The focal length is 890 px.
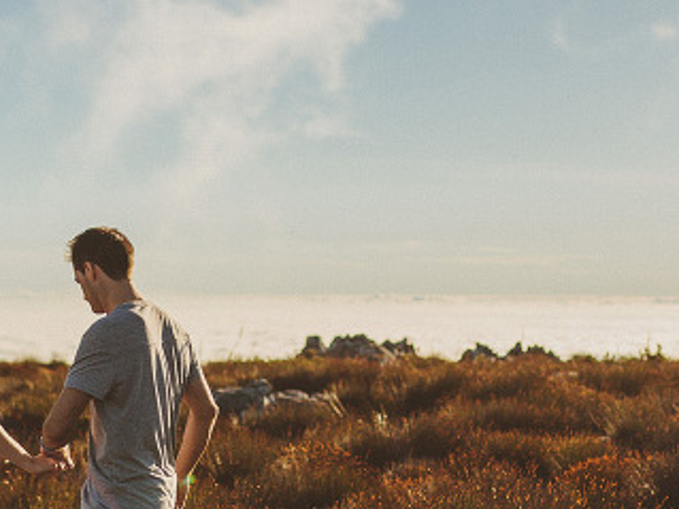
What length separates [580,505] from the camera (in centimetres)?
655

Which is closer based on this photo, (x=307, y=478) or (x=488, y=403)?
(x=307, y=478)

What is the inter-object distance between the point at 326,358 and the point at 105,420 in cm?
1540

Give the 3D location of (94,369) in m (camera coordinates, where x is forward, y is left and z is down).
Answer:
(3.67, 0.98, 0.48)

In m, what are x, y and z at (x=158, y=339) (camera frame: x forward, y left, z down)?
(3.84, 0.76, 0.37)

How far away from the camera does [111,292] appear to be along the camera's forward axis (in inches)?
152

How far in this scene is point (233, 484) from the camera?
8.67 meters

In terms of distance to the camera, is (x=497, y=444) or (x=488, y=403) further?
(x=488, y=403)

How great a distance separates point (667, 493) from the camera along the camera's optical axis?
7682 mm

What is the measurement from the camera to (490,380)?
1412 cm

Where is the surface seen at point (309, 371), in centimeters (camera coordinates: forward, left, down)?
(1617, 53, 217)

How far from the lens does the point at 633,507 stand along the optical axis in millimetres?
7263

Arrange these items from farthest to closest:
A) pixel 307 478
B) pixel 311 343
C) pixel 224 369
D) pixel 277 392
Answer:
pixel 311 343 → pixel 224 369 → pixel 277 392 → pixel 307 478

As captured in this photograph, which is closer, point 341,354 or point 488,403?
point 488,403

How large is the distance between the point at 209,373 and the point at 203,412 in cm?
1436

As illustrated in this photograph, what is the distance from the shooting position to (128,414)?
369cm

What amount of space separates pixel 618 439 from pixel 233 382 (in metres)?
7.71

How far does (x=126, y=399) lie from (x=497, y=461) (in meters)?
5.85

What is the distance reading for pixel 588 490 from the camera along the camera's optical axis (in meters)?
7.37

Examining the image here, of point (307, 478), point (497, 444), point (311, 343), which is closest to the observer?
point (307, 478)

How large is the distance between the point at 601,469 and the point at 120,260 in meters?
5.62

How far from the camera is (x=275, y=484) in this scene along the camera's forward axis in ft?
25.8

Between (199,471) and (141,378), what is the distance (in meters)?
5.47
